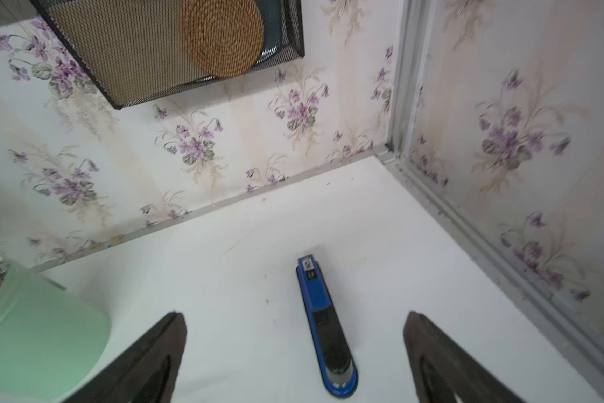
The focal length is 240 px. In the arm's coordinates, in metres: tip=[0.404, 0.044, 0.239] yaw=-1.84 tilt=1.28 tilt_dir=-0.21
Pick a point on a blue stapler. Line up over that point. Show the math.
Blue stapler: pixel (327, 328)
Spot straight below the gripper: below the image
Gap right in the image ≈ 0.006 m
Gap up in the image ≈ 0.057 m
Image right, in the arm's axes = (cos(yaw), sin(yaw)) = (cos(-1.84), sin(-1.84)) = (-0.266, -0.964)
Image up, in the arm's axes = (-sin(yaw), cos(yaw)) = (0.964, -0.266)
Move = gap right × image right + gap up × image up = 0.006 × (-0.266, -0.964) + 0.057 × (0.964, -0.266) = (0.053, -0.021) m
Target = tip + move = (0.404, 0.044) + (0.053, -0.021) = (0.457, 0.023) m
Length of the move = √(0.053² + (-0.021)²) = 0.057 m
Lined up to begin with (within 0.02 m)? 0.057 ≥ 0.02, so no
